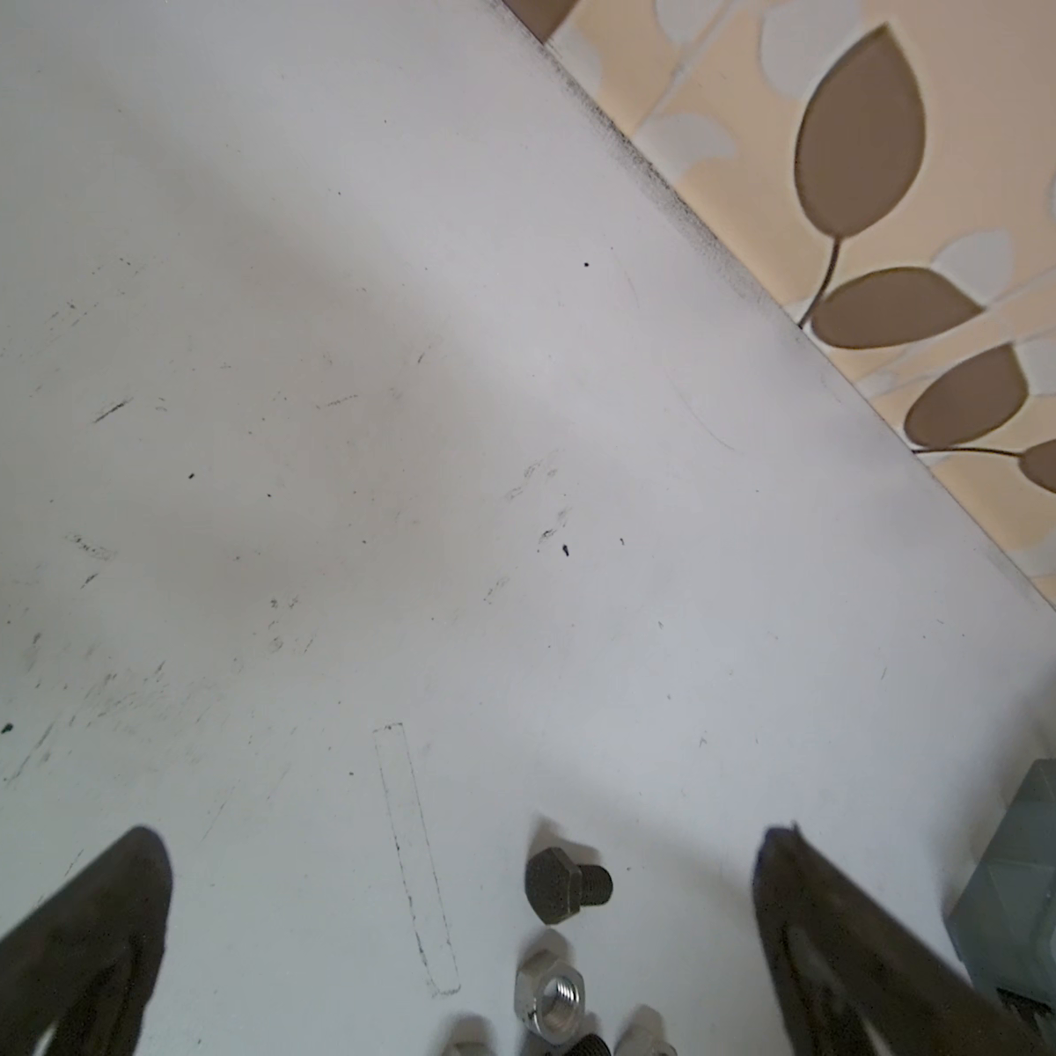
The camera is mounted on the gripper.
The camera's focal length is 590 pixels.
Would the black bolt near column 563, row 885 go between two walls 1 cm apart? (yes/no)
no

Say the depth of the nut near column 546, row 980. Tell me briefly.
21.7 cm from the camera.

